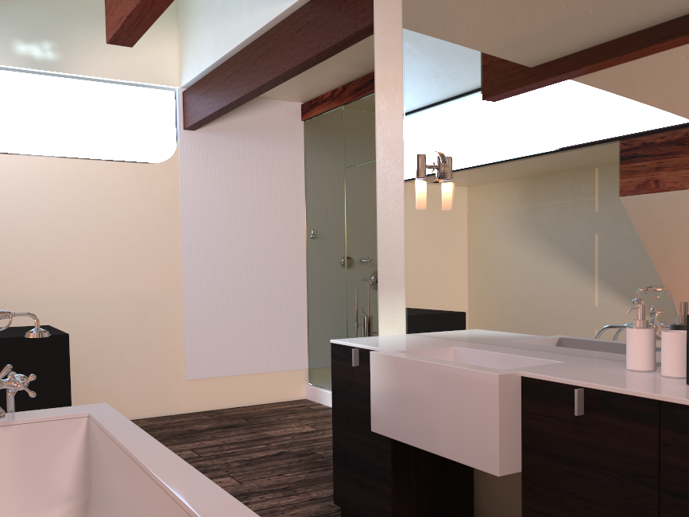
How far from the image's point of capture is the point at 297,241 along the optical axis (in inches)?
236

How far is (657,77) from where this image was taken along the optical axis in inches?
74.5

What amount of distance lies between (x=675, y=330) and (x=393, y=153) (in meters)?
1.55

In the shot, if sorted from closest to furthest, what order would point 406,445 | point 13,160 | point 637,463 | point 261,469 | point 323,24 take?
point 637,463, point 406,445, point 323,24, point 261,469, point 13,160

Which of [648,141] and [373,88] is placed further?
[373,88]

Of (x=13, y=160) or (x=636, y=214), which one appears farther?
(x=13, y=160)

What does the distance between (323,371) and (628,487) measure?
434cm

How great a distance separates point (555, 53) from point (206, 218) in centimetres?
382

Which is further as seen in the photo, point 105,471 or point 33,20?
point 33,20

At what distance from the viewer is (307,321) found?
6.01m

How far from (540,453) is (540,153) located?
97cm

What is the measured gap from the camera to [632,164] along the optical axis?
1.95m

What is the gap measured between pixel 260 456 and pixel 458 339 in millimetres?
2033

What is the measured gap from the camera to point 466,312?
2.56 m

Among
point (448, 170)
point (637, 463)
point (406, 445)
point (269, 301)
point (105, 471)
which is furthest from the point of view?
point (269, 301)

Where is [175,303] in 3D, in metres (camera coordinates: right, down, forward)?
(-1.30, 0.35, 5.46)

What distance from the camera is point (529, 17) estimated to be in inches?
91.3

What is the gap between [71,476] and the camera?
2292mm

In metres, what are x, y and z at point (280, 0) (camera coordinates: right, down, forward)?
(-0.35, -1.42, 3.99)

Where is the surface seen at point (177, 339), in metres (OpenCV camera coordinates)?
(-1.29, 0.63, 5.46)

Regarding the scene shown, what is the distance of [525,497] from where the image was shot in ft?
5.95

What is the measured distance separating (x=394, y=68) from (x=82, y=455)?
1.93m

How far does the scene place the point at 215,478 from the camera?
3765 mm
